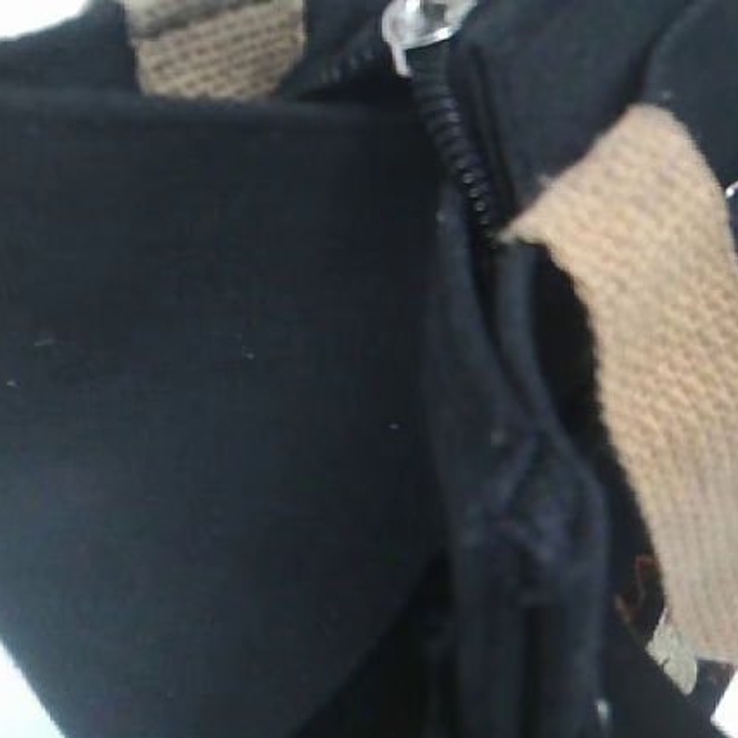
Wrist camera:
Robot, how far are your fingertips from the bag @ (x=585, y=268)? Roughly is fine. Reply in plain English.

About 0.06 m straight-line.

